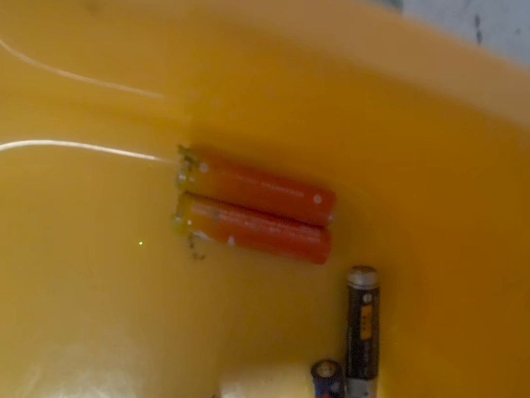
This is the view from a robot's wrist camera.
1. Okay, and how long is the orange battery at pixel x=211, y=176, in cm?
approximately 4.2 cm
